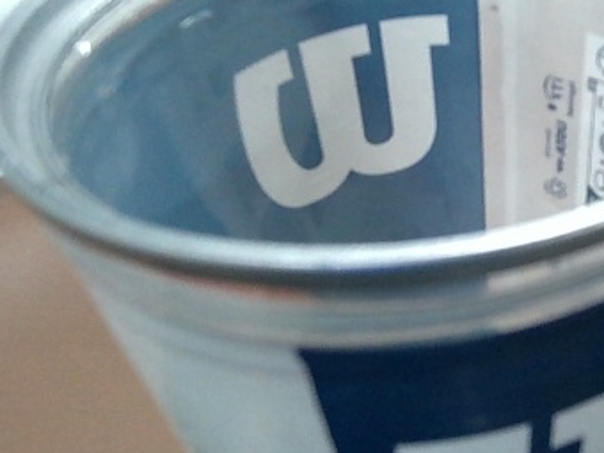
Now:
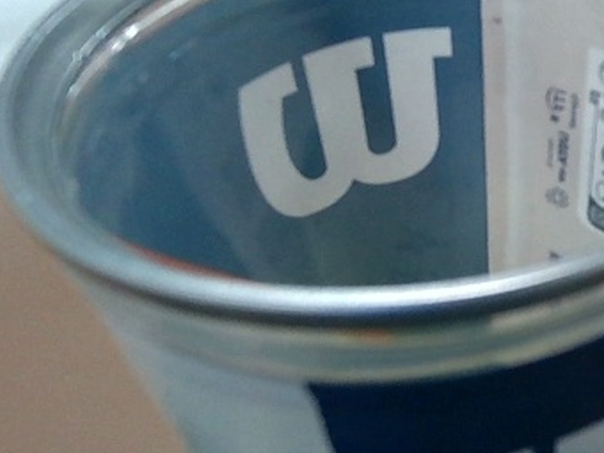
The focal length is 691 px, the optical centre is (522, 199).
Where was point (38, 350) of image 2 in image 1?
[112, 387]
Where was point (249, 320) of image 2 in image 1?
on the gripper
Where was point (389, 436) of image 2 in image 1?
on the gripper
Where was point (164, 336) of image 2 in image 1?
on the gripper
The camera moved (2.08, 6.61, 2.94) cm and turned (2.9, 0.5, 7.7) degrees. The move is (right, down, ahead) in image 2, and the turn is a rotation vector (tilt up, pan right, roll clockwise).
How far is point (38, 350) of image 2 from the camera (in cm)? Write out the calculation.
In image 1: (112, 387)
Lens distortion: too large to triangulate
Depth by eye: about 28.3 cm
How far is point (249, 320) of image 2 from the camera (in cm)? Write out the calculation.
In image 1: it moves with the camera, so can't triangulate
Depth by eye: about 5.9 cm
